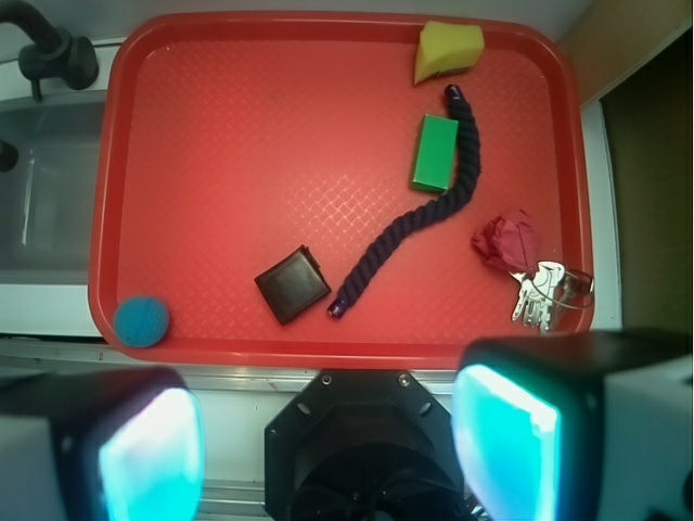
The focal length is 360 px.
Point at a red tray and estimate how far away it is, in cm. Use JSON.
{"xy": [131, 163], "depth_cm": 31.5}
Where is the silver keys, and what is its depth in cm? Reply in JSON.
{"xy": [539, 294], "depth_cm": 29.2}
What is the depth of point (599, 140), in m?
0.317
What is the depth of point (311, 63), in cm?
32.0
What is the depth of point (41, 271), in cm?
31.7
